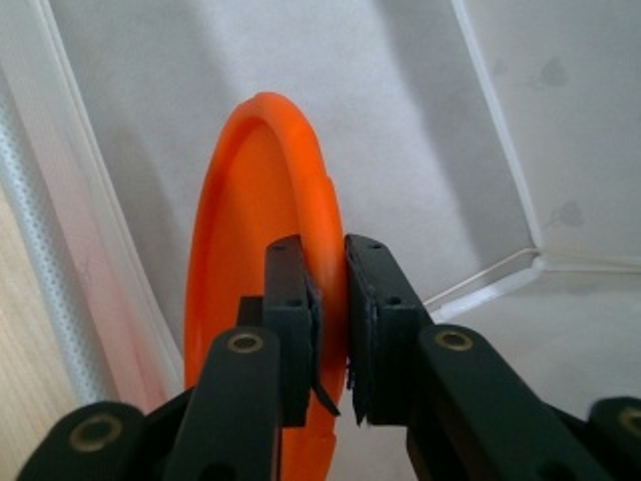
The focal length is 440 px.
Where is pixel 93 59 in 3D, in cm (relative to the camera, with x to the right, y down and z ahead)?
(-13.7, -10.9, 25.2)

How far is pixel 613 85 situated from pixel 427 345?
0.842ft

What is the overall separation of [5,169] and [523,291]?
31.6 cm

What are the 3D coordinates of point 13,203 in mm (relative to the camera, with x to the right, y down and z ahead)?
(-53, -6, 71)

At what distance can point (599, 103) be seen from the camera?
264 millimetres

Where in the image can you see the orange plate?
(251, 229)

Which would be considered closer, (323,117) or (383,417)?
(383,417)

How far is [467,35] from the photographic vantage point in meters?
0.321

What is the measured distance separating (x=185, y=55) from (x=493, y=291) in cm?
26.4

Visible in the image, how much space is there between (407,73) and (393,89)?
16 mm

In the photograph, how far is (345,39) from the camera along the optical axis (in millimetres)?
297

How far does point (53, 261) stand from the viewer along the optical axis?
73 millimetres

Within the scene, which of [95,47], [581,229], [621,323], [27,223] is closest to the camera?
[27,223]

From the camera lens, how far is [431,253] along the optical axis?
311mm

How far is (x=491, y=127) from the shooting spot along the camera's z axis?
1.067ft

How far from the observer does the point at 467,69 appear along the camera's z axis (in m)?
0.322

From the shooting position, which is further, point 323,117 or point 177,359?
point 323,117

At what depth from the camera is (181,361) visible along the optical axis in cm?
25.8
